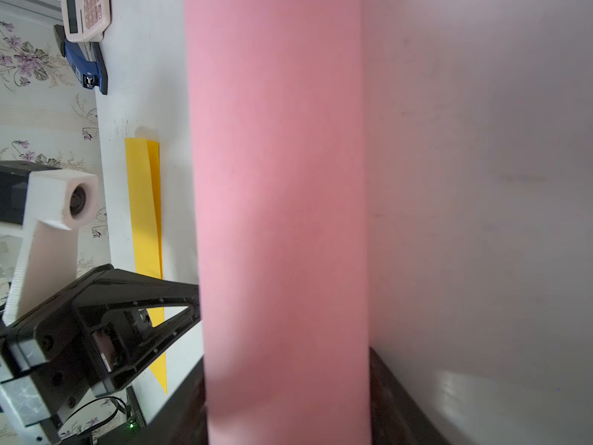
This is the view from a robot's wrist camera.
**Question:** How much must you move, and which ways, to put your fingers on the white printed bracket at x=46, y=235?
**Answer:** 14.2 centimeters left; 1.2 centimeters up; 6.5 centimeters forward.

